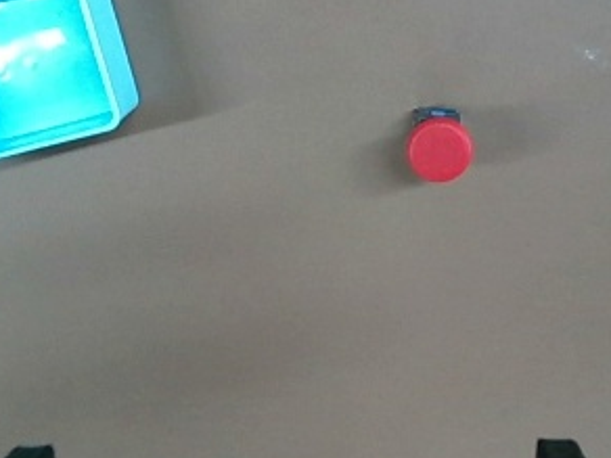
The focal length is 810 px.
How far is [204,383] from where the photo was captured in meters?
0.605

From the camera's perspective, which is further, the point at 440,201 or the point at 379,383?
the point at 379,383

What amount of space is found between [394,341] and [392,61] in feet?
0.650

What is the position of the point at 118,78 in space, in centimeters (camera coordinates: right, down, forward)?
(-11.7, -9.5, 50.7)

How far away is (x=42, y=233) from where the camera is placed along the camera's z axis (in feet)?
1.930

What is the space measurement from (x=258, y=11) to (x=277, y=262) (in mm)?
174

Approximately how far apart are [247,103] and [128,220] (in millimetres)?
119

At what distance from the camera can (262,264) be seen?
0.579m

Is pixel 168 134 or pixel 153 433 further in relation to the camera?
pixel 153 433

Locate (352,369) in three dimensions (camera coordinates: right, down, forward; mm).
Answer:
(35, 99, 592)

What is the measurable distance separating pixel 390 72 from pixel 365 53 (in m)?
0.021

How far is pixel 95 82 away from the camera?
0.557 m

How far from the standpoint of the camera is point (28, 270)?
596mm

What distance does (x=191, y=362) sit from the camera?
0.602 meters

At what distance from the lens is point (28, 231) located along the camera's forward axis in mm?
589

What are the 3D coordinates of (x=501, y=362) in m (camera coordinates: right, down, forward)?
(0.140, 0.095, 0.581)

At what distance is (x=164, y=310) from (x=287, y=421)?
0.121 meters

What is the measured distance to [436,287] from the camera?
57.2cm

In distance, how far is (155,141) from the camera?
564mm

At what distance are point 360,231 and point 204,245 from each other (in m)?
0.111
